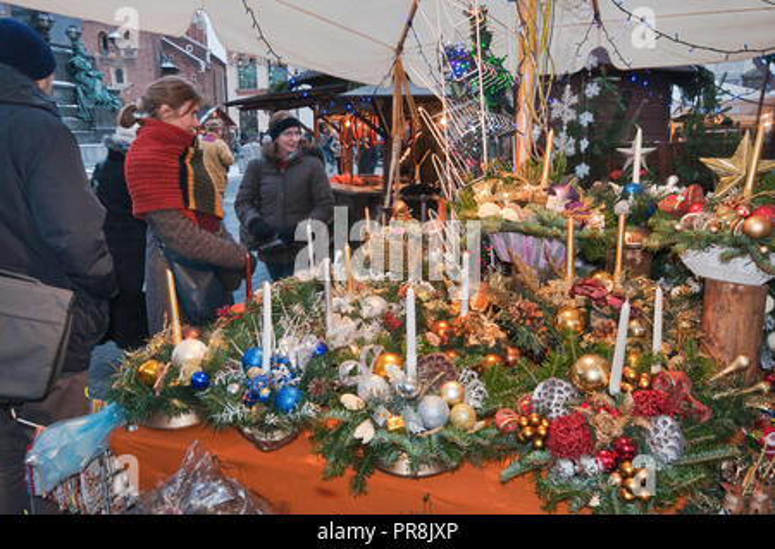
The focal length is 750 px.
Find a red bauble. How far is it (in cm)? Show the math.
Position in the image: (570, 437)
Endpoints: (553, 455), (586, 420)
Size in the image = √((586 − 553)² + (455 − 420)²) = 48 px
Real size ≈ 10.8 cm
Depth = focal length × real size / size in the image = 750 × 10.8 / 48 = 168.8 cm
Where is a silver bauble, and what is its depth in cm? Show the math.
Position in the image: (665, 439)
Endpoints: (658, 415), (672, 462)
Size in the image = √((672 − 658)² + (462 − 415)²) = 49 px
Real size ≈ 11.2 cm
Depth = focal length × real size / size in the image = 750 × 11.2 / 49 = 171.4 cm
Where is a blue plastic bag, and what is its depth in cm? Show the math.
Position in the image: (71, 444)
Endpoints: (37, 472), (123, 408)
Size in the image = √((123 − 37)² + (472 − 408)²) = 107 px
Real size ≈ 27.7 cm
Depth = focal length × real size / size in the image = 750 × 27.7 / 107 = 194.2 cm
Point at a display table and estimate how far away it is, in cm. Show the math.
Position in the image: (317, 493)
Endpoints: (111, 444), (565, 510)
Size in the image = √((565 − 111)² + (510 − 444)²) = 459 px
Real size ≈ 116.0 cm
Depth = focal length × real size / size in the image = 750 × 116.0 / 459 = 189.5 cm
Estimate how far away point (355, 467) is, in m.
1.838
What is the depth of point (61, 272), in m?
2.447
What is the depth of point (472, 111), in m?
2.920
